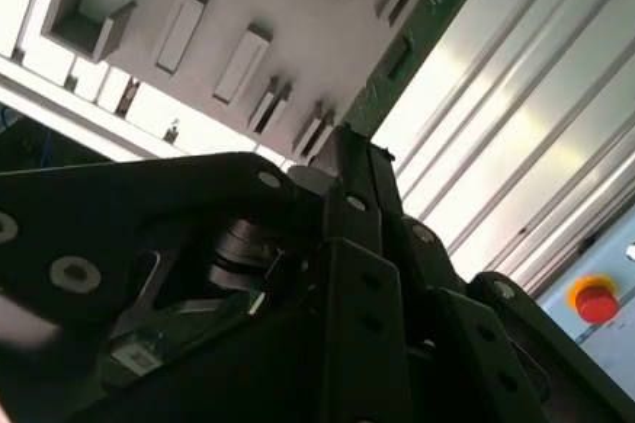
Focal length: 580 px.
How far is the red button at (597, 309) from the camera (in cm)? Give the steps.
True size: about 2.9 cm
Edge pixels: (597, 285), (597, 323)
Apparent size = 323 - 285 = 38 px
Distance = focal length * true size / apparent size = 580 * 2.9 / 38 = 44.3 cm
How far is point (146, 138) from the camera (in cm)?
43.6
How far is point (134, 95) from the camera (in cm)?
42.1
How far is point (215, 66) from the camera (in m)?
0.396
